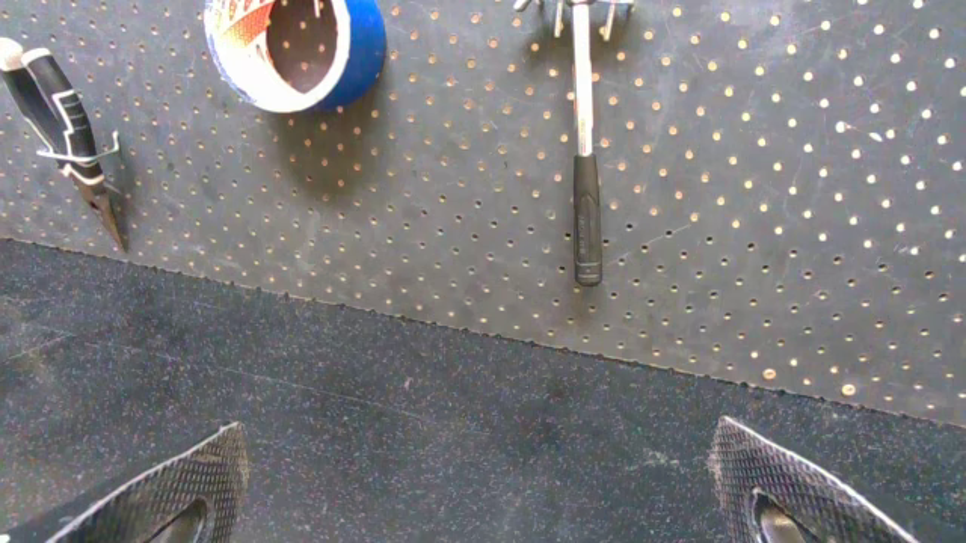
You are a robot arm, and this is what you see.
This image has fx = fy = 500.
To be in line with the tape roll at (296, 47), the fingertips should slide 13cm to the left.
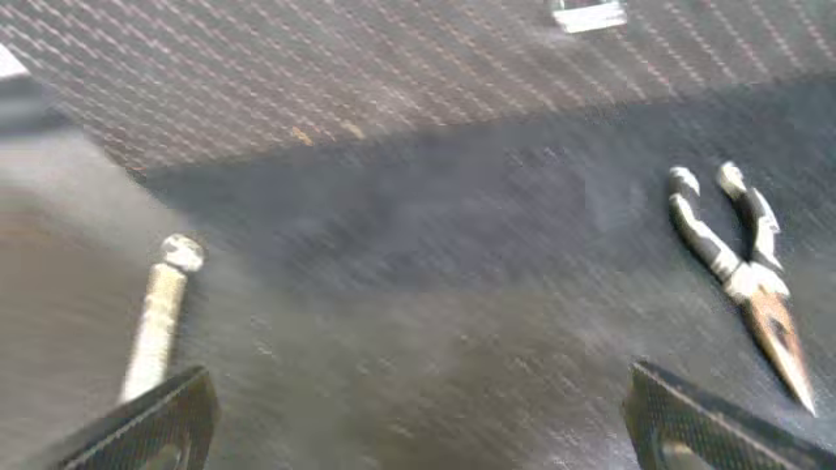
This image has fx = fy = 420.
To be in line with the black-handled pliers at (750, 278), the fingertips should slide 20cm to the right.
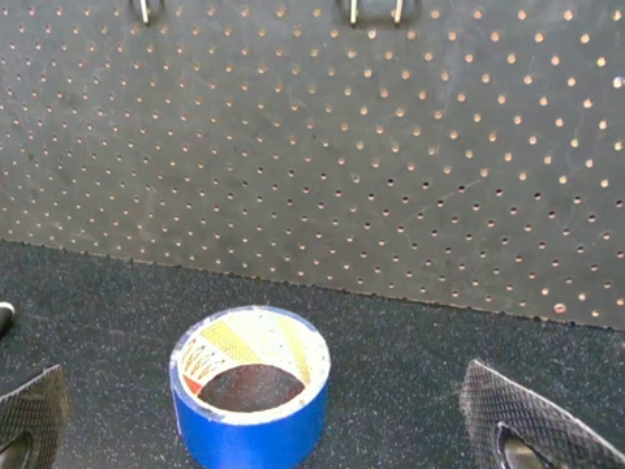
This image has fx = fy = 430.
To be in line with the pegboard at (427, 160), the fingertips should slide 11cm to the right.
